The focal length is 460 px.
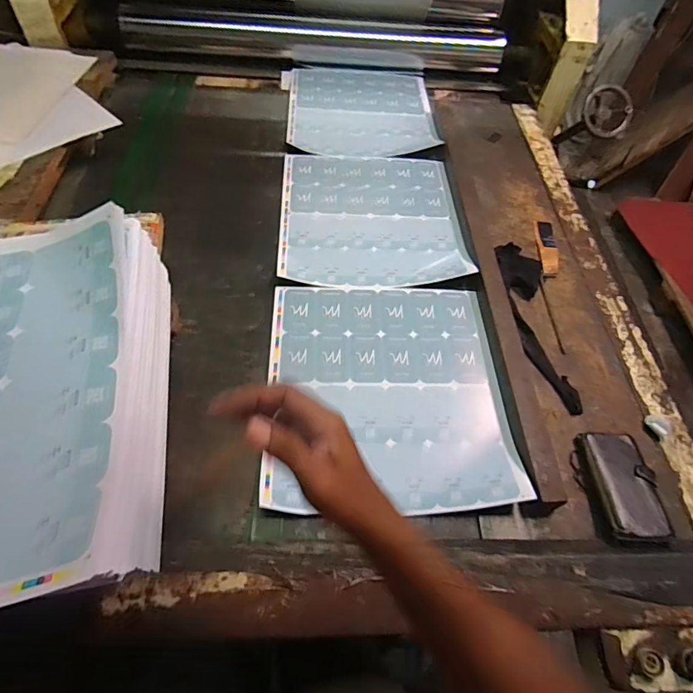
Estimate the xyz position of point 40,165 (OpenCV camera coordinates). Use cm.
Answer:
(-54.3, -32.1, 81.8)

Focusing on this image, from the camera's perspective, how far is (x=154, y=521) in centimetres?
44.0

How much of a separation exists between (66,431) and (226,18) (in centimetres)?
124.1

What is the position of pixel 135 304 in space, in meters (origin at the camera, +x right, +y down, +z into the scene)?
(-0.214, -0.043, 0.467)

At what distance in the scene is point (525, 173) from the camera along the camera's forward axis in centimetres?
107.2

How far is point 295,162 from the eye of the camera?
40.05 inches

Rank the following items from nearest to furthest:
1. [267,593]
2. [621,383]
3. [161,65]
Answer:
[267,593]
[621,383]
[161,65]

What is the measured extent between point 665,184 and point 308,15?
206.0 centimetres

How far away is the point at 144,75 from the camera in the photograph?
1161 millimetres

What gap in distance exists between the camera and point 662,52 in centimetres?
189.8

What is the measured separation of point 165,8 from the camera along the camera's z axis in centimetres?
116.7

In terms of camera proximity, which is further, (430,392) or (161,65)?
(161,65)

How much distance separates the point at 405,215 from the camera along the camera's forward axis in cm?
95.5

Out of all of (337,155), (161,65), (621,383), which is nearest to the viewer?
(621,383)

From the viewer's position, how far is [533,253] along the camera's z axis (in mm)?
913

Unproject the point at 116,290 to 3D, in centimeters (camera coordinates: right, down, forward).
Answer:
(-22.3, -5.5, 44.7)

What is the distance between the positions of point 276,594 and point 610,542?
42.8 cm

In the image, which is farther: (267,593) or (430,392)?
(430,392)

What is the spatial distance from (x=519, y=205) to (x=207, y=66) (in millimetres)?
915

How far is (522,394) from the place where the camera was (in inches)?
26.81

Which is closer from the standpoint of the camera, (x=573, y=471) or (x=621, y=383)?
(x=573, y=471)

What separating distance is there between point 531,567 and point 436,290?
18.29 inches

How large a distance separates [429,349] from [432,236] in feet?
0.908
